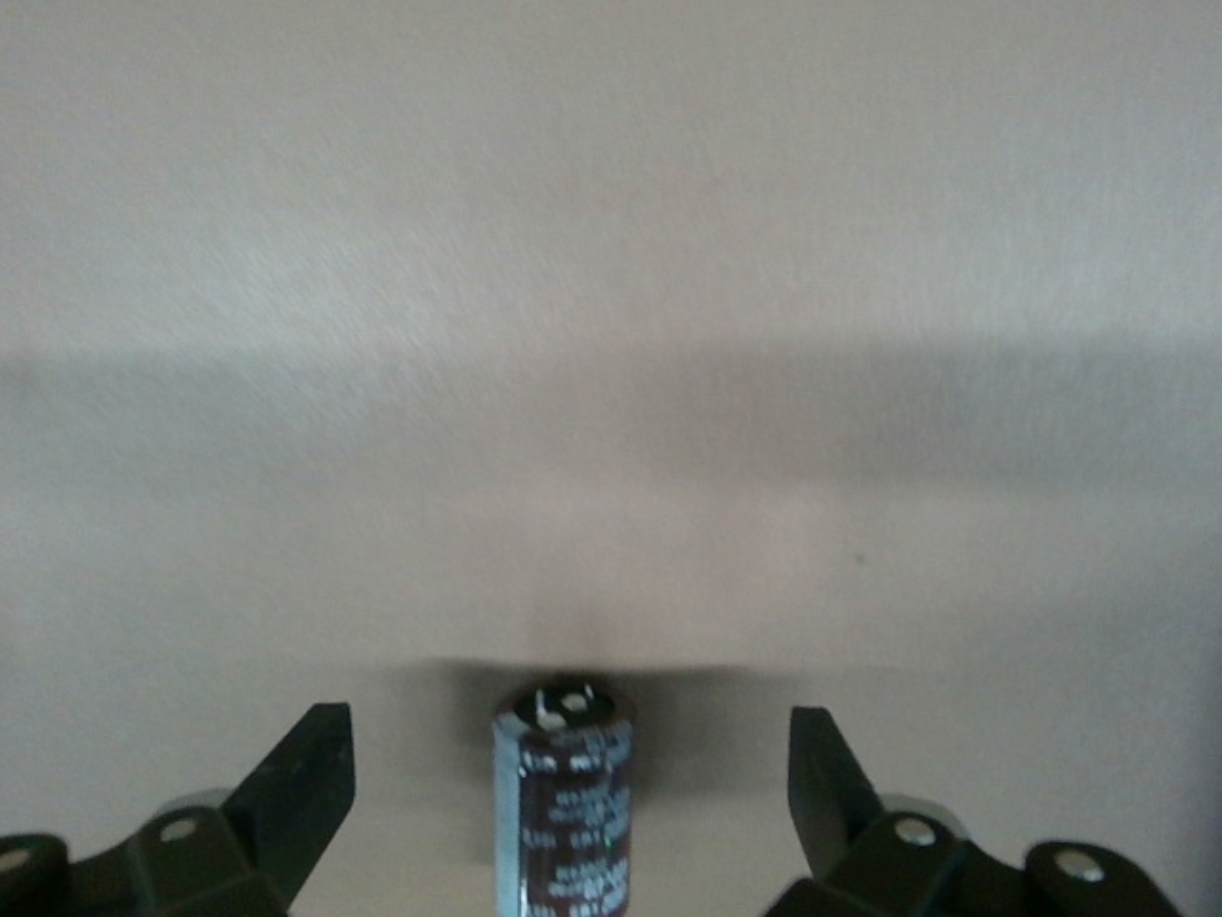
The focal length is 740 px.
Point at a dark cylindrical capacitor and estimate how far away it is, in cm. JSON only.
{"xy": [566, 793], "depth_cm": 14.5}
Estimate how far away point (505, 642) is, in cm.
17.3
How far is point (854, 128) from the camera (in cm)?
15.1
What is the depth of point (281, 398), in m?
0.168
